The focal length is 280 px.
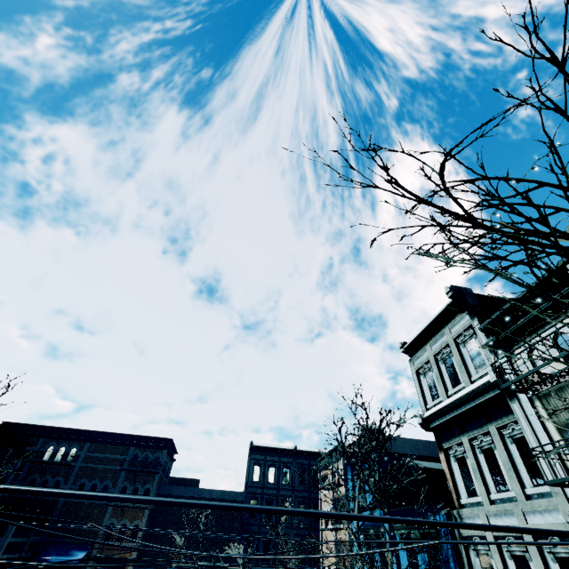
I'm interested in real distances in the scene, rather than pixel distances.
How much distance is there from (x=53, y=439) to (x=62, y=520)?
2964 cm

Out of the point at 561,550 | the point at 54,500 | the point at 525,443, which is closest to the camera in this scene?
the point at 561,550

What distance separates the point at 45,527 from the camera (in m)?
22.7

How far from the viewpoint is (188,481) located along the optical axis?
32.1m

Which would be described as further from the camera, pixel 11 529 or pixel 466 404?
pixel 11 529

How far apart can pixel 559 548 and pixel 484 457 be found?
3.22m

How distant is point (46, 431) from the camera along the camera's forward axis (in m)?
26.6

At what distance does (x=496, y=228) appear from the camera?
11.5ft

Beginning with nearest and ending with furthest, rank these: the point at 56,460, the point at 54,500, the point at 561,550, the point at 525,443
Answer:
1. the point at 561,550
2. the point at 525,443
3. the point at 54,500
4. the point at 56,460

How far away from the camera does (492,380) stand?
401 inches

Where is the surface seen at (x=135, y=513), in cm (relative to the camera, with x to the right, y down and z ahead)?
(-1263, 1941, 2412)

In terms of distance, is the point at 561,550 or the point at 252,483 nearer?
the point at 561,550

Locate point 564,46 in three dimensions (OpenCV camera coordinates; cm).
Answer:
(252, -215, 257)

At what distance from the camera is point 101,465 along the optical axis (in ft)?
84.7

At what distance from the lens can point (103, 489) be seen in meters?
24.9

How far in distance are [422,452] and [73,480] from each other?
94.3ft

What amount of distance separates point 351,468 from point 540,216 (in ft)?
74.6

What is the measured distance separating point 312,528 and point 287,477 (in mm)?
4826

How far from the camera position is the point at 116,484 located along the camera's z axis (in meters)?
25.2

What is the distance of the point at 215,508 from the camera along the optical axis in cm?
126

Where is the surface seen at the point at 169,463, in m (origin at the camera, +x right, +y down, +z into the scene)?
(-12.36, 19.23, 30.55)

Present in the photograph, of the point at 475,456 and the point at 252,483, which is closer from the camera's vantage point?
the point at 475,456

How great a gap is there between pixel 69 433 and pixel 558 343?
3626 centimetres
